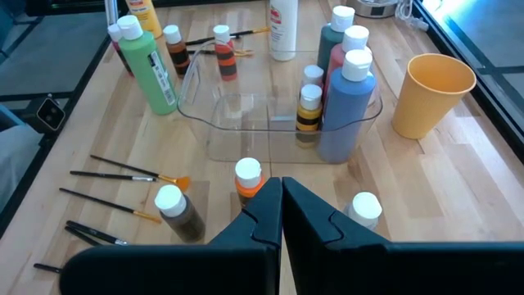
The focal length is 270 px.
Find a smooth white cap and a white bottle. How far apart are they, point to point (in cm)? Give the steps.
Smooth white cap: pixel (169, 200), depth ≈ 26.2 cm
White bottle: pixel (279, 15), depth ≈ 46.7 cm
Gap in the image plane ≈ 31.0 cm
Depth gap = 46.7 − 26.2 = 20.5 cm
Distance = √(gap in the image plane² + depth gap²) = √(31.0² + 20.5²) = 37.2 cm
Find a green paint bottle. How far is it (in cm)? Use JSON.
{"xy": [137, 43], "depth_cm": 36.6}
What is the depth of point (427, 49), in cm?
54.5
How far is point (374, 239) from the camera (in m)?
0.060
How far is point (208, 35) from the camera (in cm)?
62.1
